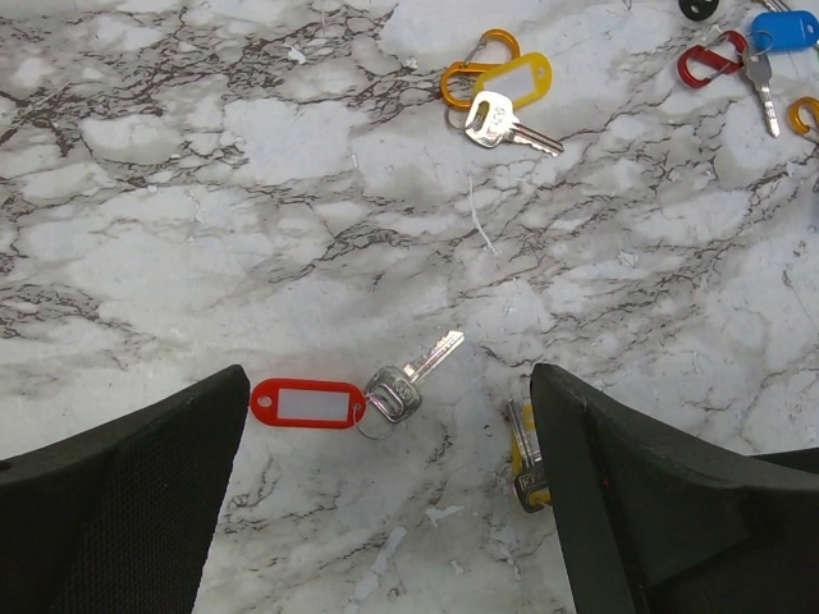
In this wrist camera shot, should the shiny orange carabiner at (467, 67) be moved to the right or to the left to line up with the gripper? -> left
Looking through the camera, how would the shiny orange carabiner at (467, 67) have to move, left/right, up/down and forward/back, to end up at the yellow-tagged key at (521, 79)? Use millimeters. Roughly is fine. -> 28 millimeters to the right, 4 millimeters down, 5 millimeters forward
